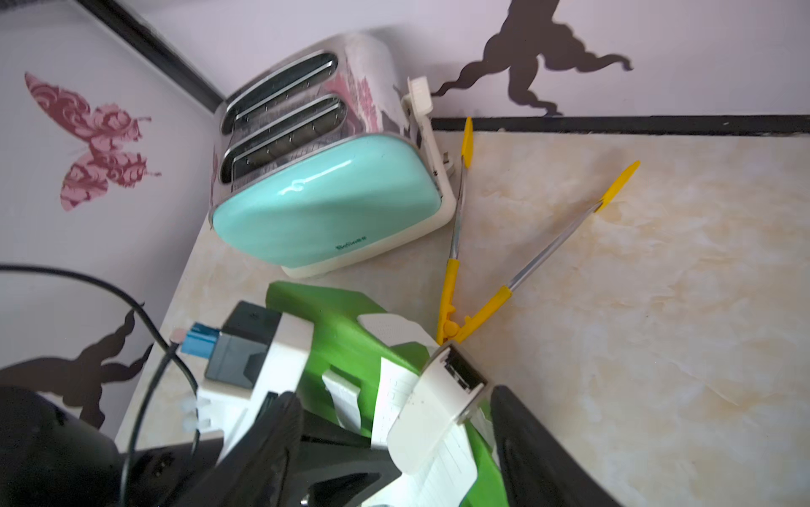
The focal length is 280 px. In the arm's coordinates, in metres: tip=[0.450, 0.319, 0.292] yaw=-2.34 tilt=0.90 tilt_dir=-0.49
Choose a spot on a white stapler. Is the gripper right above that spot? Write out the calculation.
White stapler: at (437, 408)
Going straight down, the gripper lands at: (428, 397)
Error right in the picture ~ 0.003 m
Error up in the picture ~ -0.005 m
Picture right, in the arm's axes = (cos(yaw), sin(yaw)) = (cos(-2.34), sin(-2.34)) = (-0.696, -0.718)
Picture up, in the arm's axes = (-sin(yaw), cos(yaw)) = (0.718, -0.696)
Move = error right * picture right + error up * picture up = 0.003 * (-0.696, -0.718) + (-0.005) * (0.718, -0.696) = (-0.006, 0.001) m
New position = tip + move = (0.450, 0.319) + (-0.006, 0.001) = (0.444, 0.320) m
Distance to move = sqrt((-0.006)**2 + 0.001**2) = 0.006 m
Lined up (within 0.02 m)? 0.006 < 0.02, so yes
